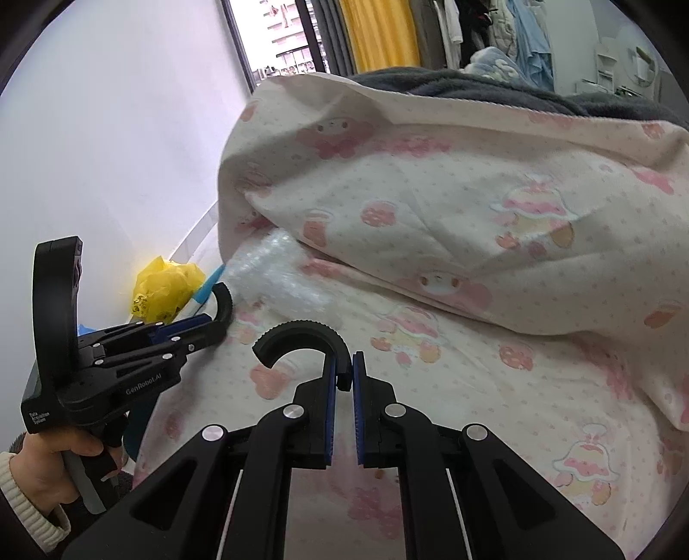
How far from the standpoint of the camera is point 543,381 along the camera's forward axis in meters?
0.13

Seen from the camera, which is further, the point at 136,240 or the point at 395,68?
the point at 136,240

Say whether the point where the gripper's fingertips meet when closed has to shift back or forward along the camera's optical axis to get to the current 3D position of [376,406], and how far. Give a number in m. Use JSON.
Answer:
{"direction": "back", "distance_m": 0.050}

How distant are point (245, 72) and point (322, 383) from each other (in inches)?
96.47

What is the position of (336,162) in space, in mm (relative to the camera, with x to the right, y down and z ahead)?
(-7, -125, 238)

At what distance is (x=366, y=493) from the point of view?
0.354 ft

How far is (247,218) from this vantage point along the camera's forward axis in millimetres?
328

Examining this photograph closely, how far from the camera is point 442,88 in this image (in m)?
0.20

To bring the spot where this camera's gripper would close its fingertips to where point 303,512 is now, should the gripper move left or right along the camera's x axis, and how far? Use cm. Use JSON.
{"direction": "left", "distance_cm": 2.2}

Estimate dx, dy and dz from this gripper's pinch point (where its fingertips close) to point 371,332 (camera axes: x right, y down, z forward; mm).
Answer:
(19, -7, 56)

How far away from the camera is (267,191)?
0.895 feet

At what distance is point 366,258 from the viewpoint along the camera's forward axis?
197 millimetres

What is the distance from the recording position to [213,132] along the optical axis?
4.428 feet

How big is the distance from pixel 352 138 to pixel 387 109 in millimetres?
52

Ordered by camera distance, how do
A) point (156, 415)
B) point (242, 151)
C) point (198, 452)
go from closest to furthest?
1. point (198, 452)
2. point (156, 415)
3. point (242, 151)

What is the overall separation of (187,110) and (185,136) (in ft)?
0.62

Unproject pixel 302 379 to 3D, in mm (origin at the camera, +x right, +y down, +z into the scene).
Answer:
(-27, 58, 165)

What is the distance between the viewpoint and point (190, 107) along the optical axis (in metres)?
1.09

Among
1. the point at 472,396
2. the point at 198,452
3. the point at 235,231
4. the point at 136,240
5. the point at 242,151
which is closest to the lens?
the point at 198,452

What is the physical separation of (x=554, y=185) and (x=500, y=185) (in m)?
0.04

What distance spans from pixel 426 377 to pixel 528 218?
0.12m

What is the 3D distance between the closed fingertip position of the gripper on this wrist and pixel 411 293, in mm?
87

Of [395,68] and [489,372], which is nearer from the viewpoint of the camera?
[489,372]

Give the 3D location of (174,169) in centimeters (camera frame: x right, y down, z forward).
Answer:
(-89.4, -63.5, 108.2)

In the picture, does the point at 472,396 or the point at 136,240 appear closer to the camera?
the point at 472,396

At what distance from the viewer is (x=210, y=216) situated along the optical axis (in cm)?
139.4

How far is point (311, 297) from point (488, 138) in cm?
18.2
